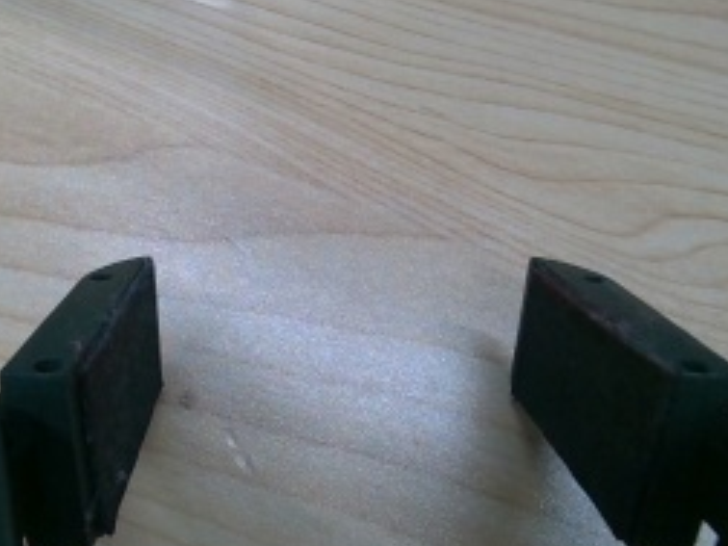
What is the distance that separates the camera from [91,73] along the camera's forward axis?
0.138 meters

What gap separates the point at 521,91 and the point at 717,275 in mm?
56

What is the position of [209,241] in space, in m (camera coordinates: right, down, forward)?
(-0.030, -0.006, 0.120)

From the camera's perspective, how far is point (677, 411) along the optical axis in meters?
0.070

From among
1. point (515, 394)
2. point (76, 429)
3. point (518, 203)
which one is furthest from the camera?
point (518, 203)

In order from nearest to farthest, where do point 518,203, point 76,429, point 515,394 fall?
point 76,429 → point 515,394 → point 518,203

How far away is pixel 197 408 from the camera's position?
0.104 m

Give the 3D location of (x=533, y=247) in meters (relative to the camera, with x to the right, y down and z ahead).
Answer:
(0.033, -0.005, 0.128)

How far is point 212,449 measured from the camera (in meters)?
0.101

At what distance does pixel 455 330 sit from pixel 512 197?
1.32 inches

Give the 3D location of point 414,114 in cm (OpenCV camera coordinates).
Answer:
(1.1, -3.5, 14.2)

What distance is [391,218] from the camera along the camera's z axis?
12.8 cm

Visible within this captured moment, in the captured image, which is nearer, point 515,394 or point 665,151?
point 515,394

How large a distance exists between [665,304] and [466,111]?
0.188 ft

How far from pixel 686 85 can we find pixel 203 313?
0.123 metres

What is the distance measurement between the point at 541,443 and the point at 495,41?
0.096m

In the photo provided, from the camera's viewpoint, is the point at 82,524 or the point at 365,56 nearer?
the point at 82,524

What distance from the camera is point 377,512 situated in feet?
0.326

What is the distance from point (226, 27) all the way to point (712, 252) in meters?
0.117

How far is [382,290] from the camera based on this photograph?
11.9 cm

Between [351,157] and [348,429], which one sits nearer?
[348,429]

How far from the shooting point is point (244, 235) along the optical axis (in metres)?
0.122

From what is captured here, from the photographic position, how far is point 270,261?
119 millimetres
